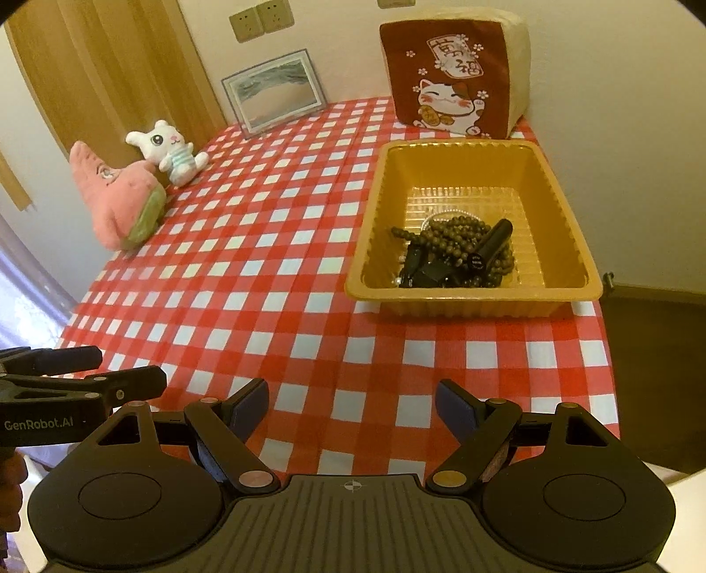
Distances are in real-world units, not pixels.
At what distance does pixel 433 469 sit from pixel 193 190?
0.653 meters

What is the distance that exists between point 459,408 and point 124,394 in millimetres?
157

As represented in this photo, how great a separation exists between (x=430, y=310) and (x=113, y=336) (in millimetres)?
428

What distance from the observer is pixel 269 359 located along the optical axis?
308mm

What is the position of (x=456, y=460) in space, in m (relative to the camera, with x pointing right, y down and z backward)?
(0.022, 0.034, -0.063)

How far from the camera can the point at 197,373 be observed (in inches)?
12.40

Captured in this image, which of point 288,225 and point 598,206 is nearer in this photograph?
point 288,225

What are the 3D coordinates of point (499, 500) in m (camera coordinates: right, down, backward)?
(0.027, 0.036, -0.048)

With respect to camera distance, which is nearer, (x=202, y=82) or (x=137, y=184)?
(x=137, y=184)

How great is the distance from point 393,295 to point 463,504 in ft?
0.672

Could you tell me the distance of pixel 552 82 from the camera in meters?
0.541

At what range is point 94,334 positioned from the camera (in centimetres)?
39.9

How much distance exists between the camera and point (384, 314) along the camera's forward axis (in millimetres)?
312

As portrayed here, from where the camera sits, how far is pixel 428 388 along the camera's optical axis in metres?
0.255

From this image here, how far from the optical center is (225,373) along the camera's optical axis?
30.8 cm

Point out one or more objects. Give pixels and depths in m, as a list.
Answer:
- orange plastic tray (569,229): 0.244 m
- black cylinder (492,245): 0.280 m

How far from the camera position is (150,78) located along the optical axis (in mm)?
528

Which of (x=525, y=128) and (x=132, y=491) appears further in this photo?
(x=525, y=128)
